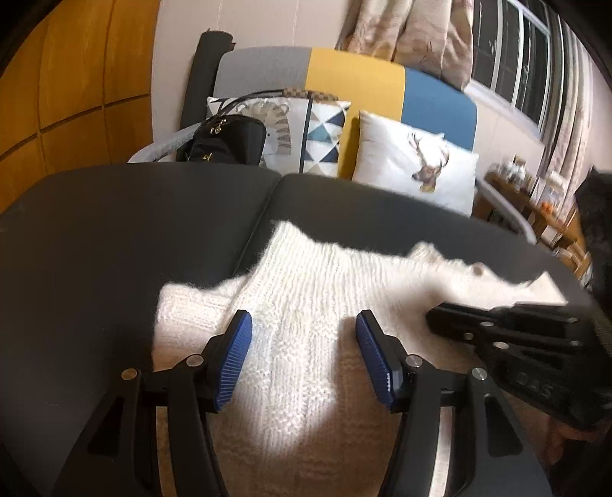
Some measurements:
Tell me the distance from the viewpoint to the spot at column 188, row 187.
A: 15 cm B: 31 cm C: 22 cm
B
Tell me the distance from the viewpoint to the spot at column 350, row 254.
A: 38 cm B: 19 cm
B
Tell me the distance from the viewpoint to the spot at column 191, row 296.
A: 2 cm B: 14 cm C: 7 cm D: 4 cm
B
Tell me the distance from the viewpoint to the spot at column 235, row 184.
A: 33 cm B: 22 cm
A
